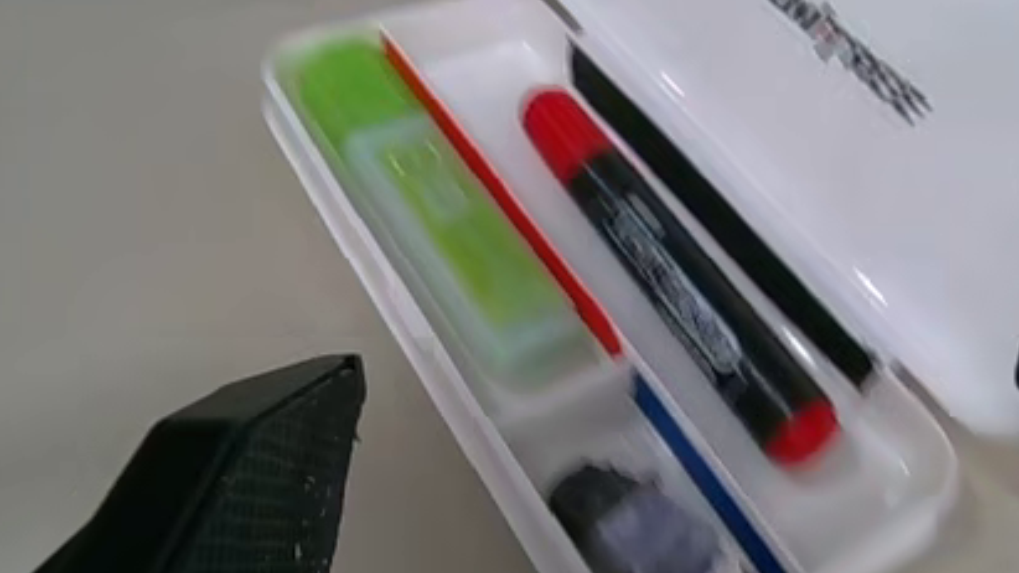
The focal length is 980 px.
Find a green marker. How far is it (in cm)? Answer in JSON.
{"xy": [410, 179], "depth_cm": 24.0}
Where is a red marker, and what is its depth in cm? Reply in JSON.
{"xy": [762, 383], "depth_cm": 21.3}
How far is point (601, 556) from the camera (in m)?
0.181
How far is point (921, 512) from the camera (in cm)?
20.6
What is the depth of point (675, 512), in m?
0.186
